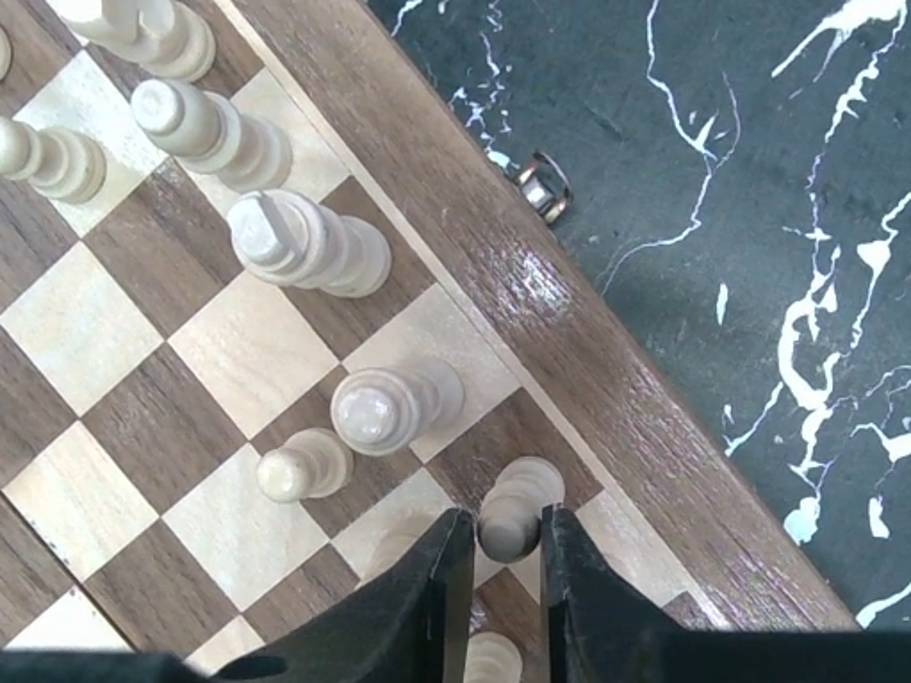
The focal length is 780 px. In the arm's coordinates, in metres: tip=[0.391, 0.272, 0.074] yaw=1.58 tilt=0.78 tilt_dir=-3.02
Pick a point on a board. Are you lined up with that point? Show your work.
Board: at (56, 373)
Going straight down, the gripper lands at: (502, 525)
Error right in the image ≈ -0.113 m
Error up in the image ≈ 0.028 m
Image right, in the arm's axes = (cos(yaw), sin(yaw)) = (cos(1.58), sin(1.58)) = (-0.009, 1.000)
Image up, in the arm's axes = (-sin(yaw), cos(yaw)) = (-1.000, -0.009)
Move = error right · image right + error up · image up = -0.113 · (-0.009, 1.000) + 0.028 · (-1.000, -0.009) = (-0.027, -0.113) m
New position = tip + move = (0.391, 0.272) + (-0.027, -0.113) = (0.364, 0.159) m
Distance to move = √((-0.027)² + (-0.113)²) = 0.116 m
Lined up (within 0.02 m)? 0.116 ≥ 0.02, so no
